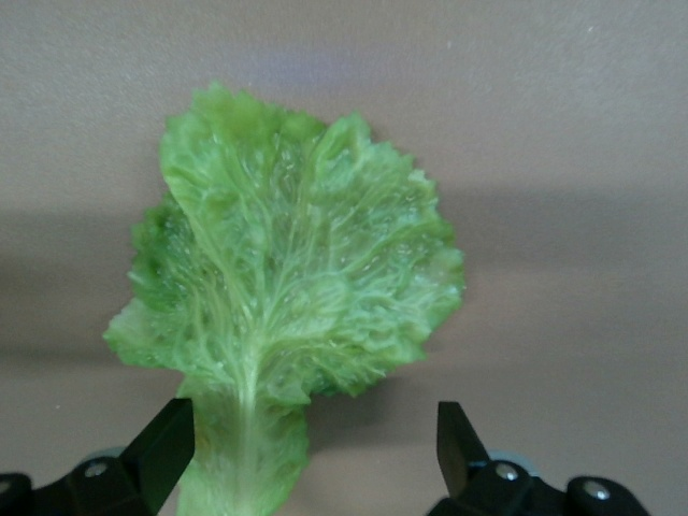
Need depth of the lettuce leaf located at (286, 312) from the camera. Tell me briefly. The camera is separated from the lettuce leaf located at (286, 312) by 13.7 centimeters.
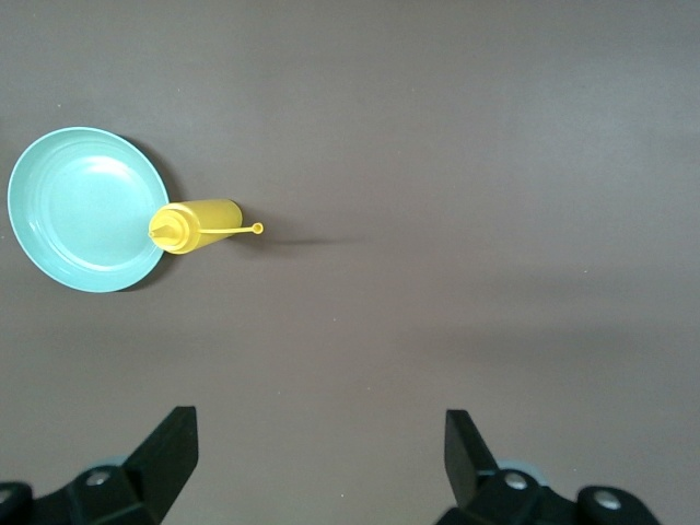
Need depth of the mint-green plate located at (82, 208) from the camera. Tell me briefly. The camera is separated from the mint-green plate located at (82, 208) by 52.4 centimeters.
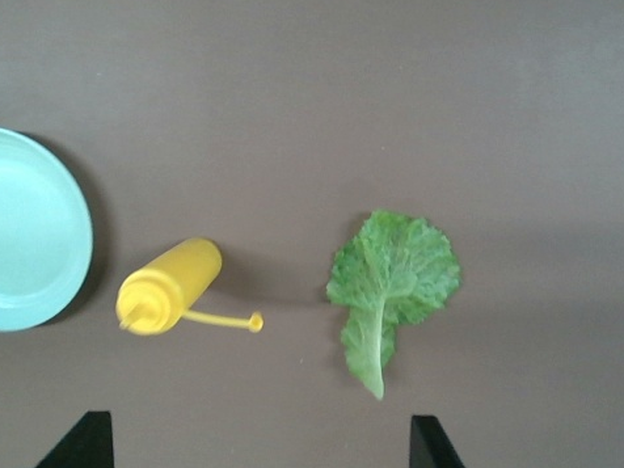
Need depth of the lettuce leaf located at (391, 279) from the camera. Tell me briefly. The camera is separated from the lettuce leaf located at (391, 279) by 47.1 centimeters.
